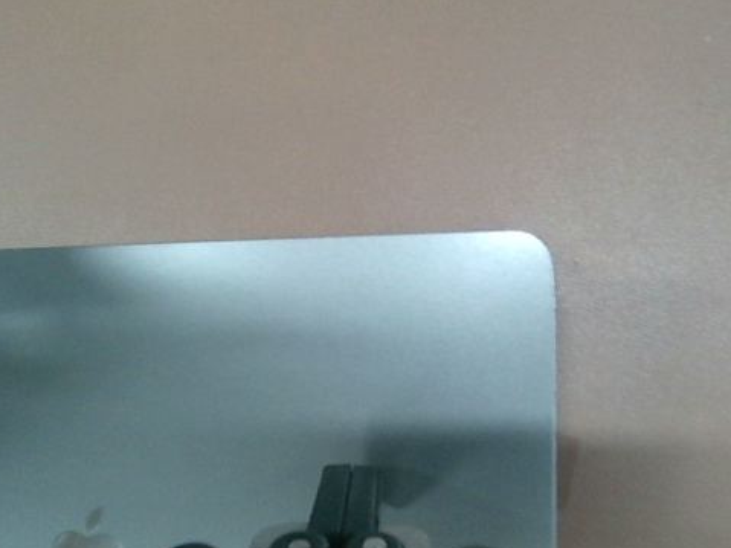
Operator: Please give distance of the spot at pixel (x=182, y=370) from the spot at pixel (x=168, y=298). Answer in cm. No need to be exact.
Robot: 3 cm or so.
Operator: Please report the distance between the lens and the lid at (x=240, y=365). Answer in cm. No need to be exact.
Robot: Looks like 21 cm.
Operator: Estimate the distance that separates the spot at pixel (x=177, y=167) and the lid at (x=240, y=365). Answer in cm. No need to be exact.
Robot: My estimate is 9 cm.
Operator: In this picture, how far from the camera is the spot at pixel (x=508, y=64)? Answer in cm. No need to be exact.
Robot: Roughly 21 cm.
